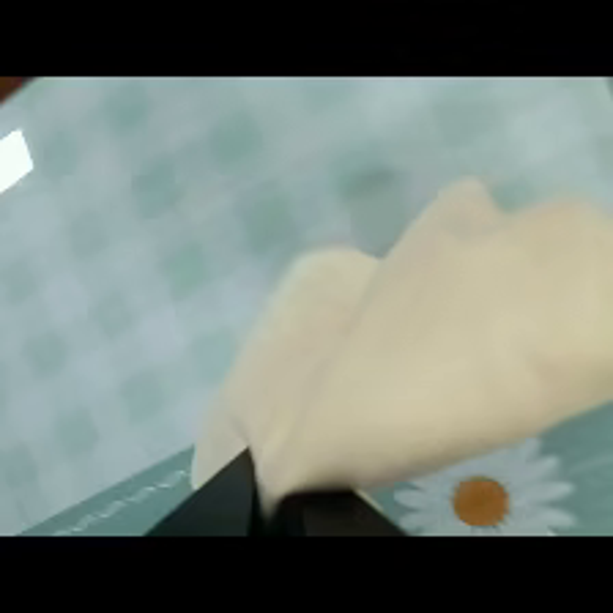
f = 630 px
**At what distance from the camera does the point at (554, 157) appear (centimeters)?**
43.6 cm

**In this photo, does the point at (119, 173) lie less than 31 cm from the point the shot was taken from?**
no

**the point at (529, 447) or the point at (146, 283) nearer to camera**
the point at (529, 447)

